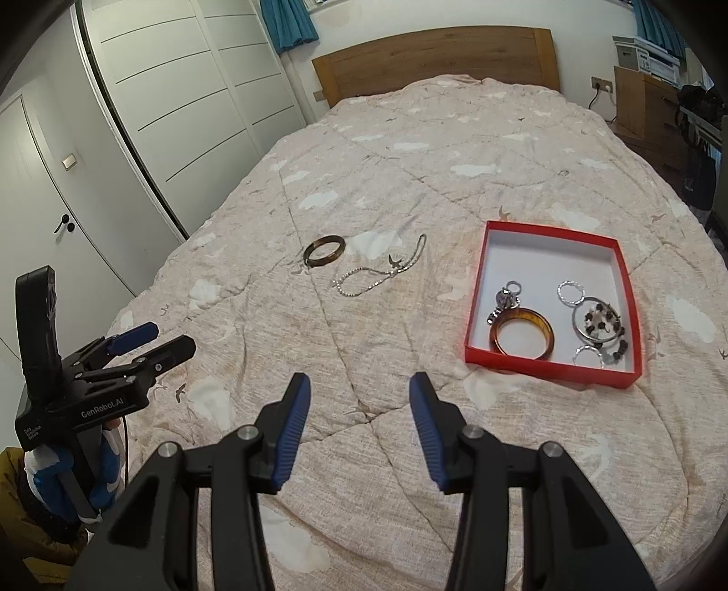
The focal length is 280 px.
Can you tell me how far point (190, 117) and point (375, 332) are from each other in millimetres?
1409

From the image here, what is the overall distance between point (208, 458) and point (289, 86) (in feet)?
7.512

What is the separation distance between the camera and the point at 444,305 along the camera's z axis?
12.79 inches

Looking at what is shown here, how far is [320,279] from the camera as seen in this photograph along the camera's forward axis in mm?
423

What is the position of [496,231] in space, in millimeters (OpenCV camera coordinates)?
(193, -106, 352)

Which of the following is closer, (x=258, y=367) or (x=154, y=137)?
(x=258, y=367)

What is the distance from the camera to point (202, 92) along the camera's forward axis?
945mm

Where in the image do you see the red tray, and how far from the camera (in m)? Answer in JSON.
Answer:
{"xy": [545, 363], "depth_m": 0.215}

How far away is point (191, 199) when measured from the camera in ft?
3.534

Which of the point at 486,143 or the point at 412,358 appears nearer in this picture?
the point at 412,358

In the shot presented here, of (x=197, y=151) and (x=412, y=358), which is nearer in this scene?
(x=412, y=358)

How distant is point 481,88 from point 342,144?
2.669ft

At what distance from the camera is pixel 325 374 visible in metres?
0.322

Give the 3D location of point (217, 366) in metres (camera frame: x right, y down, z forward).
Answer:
(-0.218, 0.092, 0.383)

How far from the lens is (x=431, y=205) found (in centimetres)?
47.5

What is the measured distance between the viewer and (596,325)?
0.238 meters

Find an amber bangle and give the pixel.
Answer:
(521, 335)

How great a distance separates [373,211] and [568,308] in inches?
14.87

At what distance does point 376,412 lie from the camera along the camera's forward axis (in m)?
0.273
